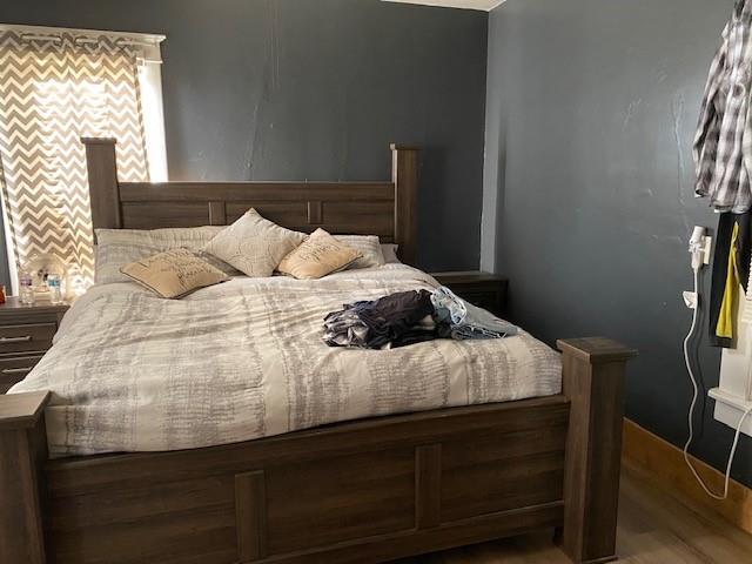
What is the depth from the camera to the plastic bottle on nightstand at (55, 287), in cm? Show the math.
Edges: (53, 274), (57, 304)
Physical size across the view ≈ 17.7 cm
Size in the image = √((57 − 53)² + (304 − 274)²) = 30 px
Focal length ≈ 590 px
Distance = focal length × physical size ÷ size in the image = 590 × 17.7 ÷ 30 = 348.1 cm
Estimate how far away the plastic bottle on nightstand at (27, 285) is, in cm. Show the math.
Edges: (25, 271), (26, 305)
Physical size across the view ≈ 19.6 cm
Size in the image = √((26 − 25)² + (305 − 271)²) = 34 px
Distance = focal length × physical size ÷ size in the image = 590 × 19.6 ÷ 34 = 340.1 cm
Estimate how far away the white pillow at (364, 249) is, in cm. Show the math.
Edges: (334, 236), (378, 236)
Physical size across the view ≈ 27.7 cm
Size in the image = 378 − 334 = 44 px
Distance = focal length × physical size ÷ size in the image = 590 × 27.7 ÷ 44 = 371.4 cm
